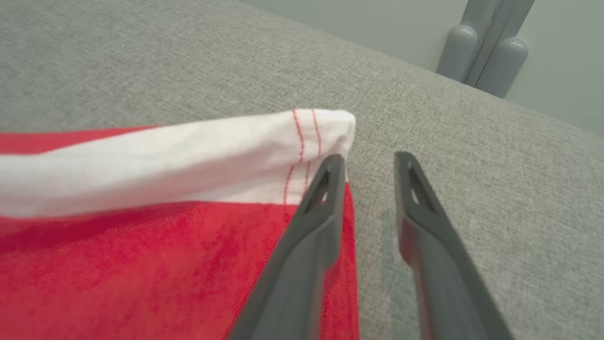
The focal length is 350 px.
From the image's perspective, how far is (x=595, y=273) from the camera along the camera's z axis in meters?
0.130

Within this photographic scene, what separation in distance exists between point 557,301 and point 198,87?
18.6cm

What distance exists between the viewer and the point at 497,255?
133 mm

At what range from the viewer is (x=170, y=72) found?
7.59 inches

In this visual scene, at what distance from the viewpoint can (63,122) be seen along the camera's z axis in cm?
16.7

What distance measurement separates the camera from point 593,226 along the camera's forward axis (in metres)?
0.143

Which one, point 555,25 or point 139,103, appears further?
point 555,25

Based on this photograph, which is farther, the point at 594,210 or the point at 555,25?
the point at 555,25

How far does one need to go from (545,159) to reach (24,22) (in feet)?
1.003

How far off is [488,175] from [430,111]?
4.7 cm

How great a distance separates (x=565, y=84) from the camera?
38.2 cm

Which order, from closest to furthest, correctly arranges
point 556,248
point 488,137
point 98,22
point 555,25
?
point 556,248, point 488,137, point 98,22, point 555,25

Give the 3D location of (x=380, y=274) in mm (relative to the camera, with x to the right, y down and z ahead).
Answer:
(29, 38, 128)

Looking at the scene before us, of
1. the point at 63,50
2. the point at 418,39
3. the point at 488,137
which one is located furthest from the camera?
the point at 418,39

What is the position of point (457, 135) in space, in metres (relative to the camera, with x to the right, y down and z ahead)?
(0.083, -0.018, 0.175)

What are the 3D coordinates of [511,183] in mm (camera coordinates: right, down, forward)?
(100, 7, 156)

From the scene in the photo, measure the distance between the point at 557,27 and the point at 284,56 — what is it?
0.329 metres

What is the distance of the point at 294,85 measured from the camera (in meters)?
0.192

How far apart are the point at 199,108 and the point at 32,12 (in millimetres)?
141

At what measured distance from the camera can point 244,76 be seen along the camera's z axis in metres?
0.195

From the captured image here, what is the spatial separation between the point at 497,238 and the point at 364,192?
5.9 centimetres

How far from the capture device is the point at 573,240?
0.139m

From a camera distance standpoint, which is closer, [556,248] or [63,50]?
[556,248]
